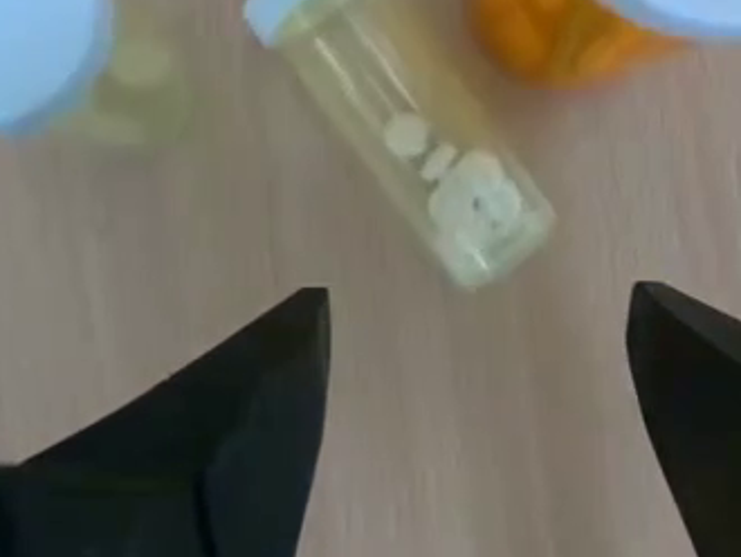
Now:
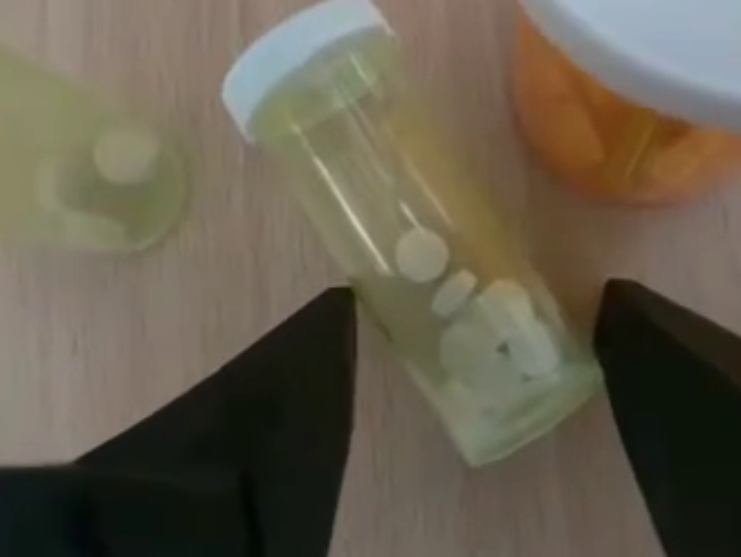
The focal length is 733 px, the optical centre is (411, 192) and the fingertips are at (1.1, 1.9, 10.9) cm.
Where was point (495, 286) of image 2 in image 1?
[470, 155]
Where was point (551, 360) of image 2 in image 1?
[516, 209]
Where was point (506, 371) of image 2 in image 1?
[480, 220]
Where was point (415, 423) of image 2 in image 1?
[401, 271]
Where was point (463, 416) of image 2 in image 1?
[453, 254]
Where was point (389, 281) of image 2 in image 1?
[387, 156]
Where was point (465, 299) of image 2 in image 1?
[447, 167]
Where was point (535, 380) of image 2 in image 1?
[505, 225]
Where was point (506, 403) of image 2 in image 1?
[485, 243]
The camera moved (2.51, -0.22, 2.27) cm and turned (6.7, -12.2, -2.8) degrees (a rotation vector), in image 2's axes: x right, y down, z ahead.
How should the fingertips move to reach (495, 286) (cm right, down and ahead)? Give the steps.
Same point in image 1: (470, 155)
Lens distortion: small
Corrected for the turn = (470, 155) rotated by (-6.7, 12.2, 2.8) degrees = (632, 248)
Parallax in x = 632 - 495 = 137 px
Pixels from centre = 632 - 411 = 221 px
Depth = (focal length * move right - pixels from centre * move ahead) / parallax = (733 * 2.51 - 221 * 2.27) / 137 = (1839.83 - 501.67) / 137 = 1338.16 / 137 = 9.8 cm
Right of the camera = (x - centre x) * depth / focal length = (495 - 411) * 9.8 / 733 = 1.1 cm
Down from the camera = (y - centre y) * depth / focal length = (286 - 192) * 9.8 / 733 = 1.3 cm
Offset = (right, down, depth) - fingertips = (1.1, 1.3, 9.8) - (1.1, 1.9, 10.9) = (0.0, -0.6, -1.1) cm
If I closed now, would that point be between the fingertips? yes
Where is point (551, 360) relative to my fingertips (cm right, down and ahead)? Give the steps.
Same point in image 1: (516, 209)
Lens distortion: small
Corrected for the turn = (516, 209) rotated by (-6.7, 12.2, 2.8) degrees = (682, 309)
Parallax in x = 682 - 551 = 131 px
Pixels from centre = 682 - 411 = 271 px
Depth = (focal length * move right - pixels from centre * move ahead) / parallax = (733 * 2.51 - 271 * 2.27) / 131 = (1839.83 - 615.17) / 131 = 1224.66 / 131 = 9.3 cm
Right of the camera = (x - centre x) * depth / focal length = (551 - 411) * 9.3 / 733 = 1.8 cm
Down from the camera = (y - centre y) * depth / focal length = (360 - 192) * 9.3 / 733 = 2.1 cm
Offset = (right, down, depth) - fingertips = (1.8, 2.1, 9.3) - (1.1, 1.9, 10.9) = (0.7, 0.2, -1.6) cm
If I closed now, would that point be between the fingertips? yes
